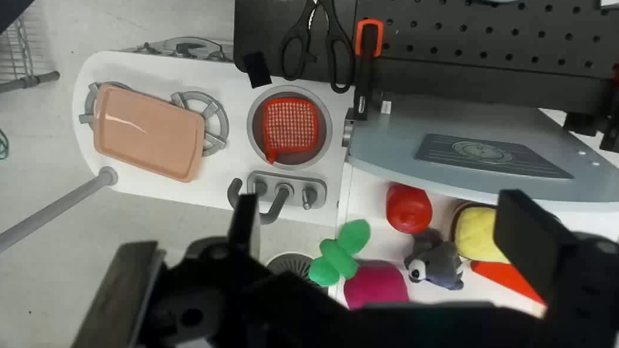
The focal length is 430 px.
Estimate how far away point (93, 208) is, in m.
1.553
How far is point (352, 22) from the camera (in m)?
0.479
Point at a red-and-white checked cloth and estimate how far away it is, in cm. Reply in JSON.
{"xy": [291, 125], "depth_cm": 85.0}
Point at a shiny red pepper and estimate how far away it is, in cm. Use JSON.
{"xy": [409, 207], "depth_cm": 36.6}
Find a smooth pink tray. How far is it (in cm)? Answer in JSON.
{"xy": [151, 134], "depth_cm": 85.3}
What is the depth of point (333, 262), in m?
0.430
